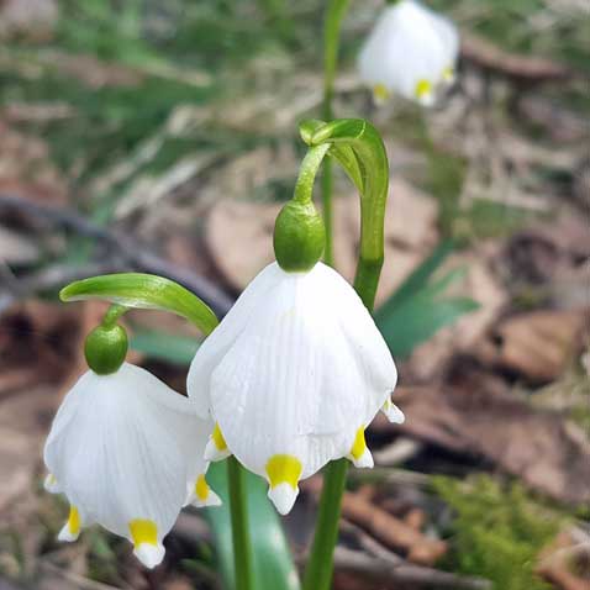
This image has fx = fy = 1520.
> Which is at less depth: the drooping flower bell at (294, 367) or the twig on ground at (357, 563)?
The drooping flower bell
> Is the surface at (170, 478) more in the foreground than the surface at (589, 586)? Write 1 for yes and 0 for no.
1
> For this image, determine the depth of the green leaf at (264, 560).
17.4 cm
> Where along the depth axis is the surface at (303, 300), counting from the camera?
12.6 cm
> Is it the thick green stalk at (320, 564) or the surface at (348, 441) that's farther from the camera?
The thick green stalk at (320, 564)
> How far is the thick green stalk at (320, 564) to the surface at (170, 478)?
2.3 cm
